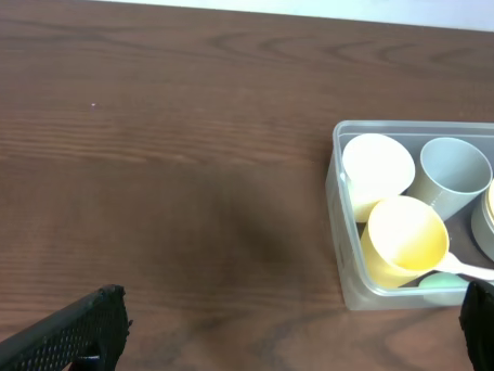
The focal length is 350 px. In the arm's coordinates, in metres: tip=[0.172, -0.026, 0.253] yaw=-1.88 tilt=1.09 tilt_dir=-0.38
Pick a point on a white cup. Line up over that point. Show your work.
White cup: pixel (377, 160)
Where the gripper would land: below the image
Gap right in the image ≈ 0.121 m
Gap up in the image ≈ 0.205 m
Image right, in the arm's axes = (cos(yaw), sin(yaw)) = (cos(-1.88), sin(-1.88)) = (-0.304, -0.953)
Image up, in the arm's axes = (-sin(yaw), cos(yaw)) = (0.953, -0.304)
Move = gap right × image right + gap up × image up = 0.121 × (-0.304, -0.953) + 0.205 × (0.953, -0.304) = (0.159, -0.178) m
Goal = tip + move = (0.172, -0.026) + (0.159, -0.178) = (0.331, -0.204) m
Length of the move = √(0.159² + (-0.178)²) = 0.239 m
Already lined up (within 0.02 m)? 0.239 ≥ 0.02, so no
